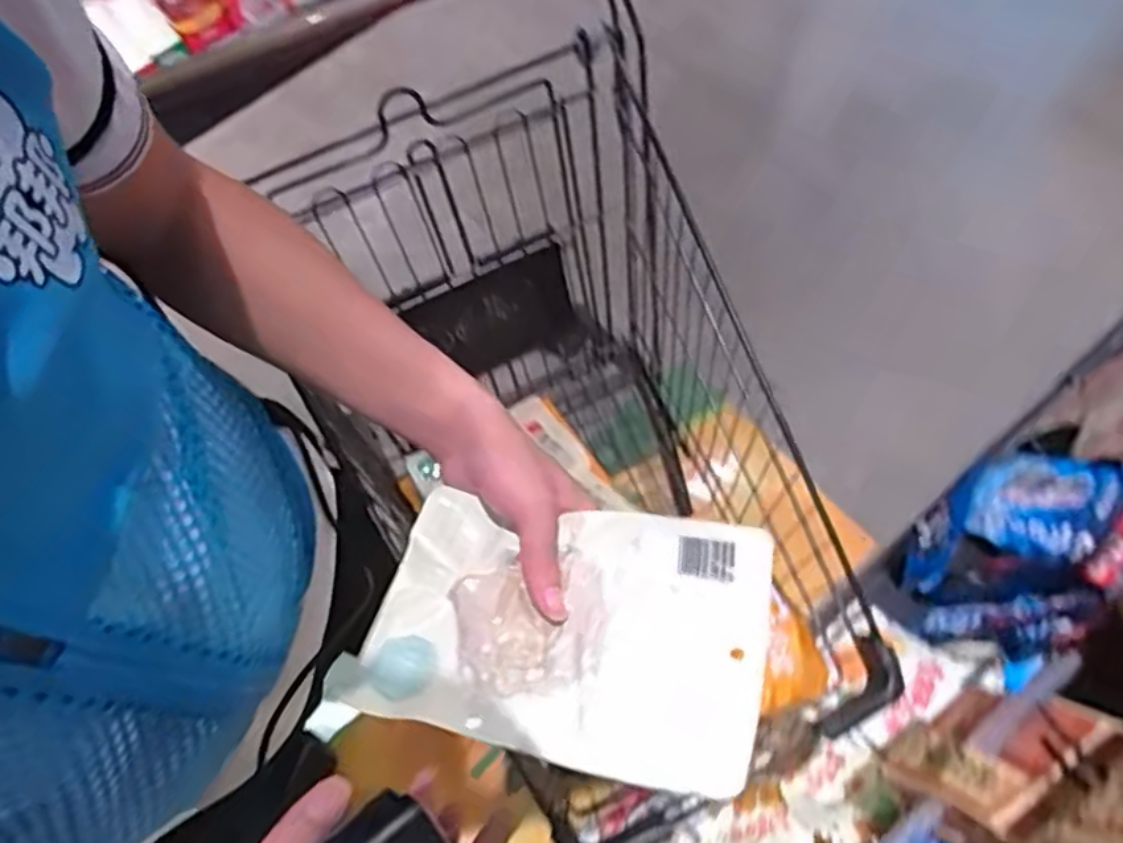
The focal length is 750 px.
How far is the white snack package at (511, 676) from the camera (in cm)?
40.0
